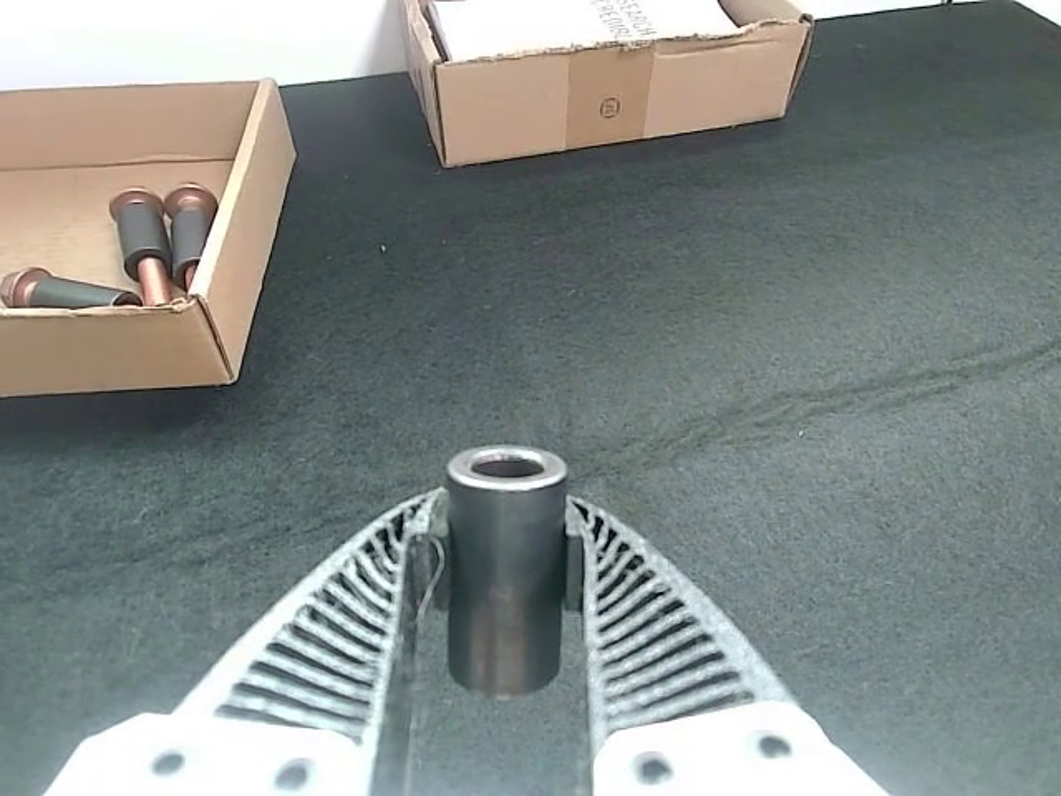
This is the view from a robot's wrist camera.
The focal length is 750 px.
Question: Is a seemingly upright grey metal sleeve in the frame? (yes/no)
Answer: yes

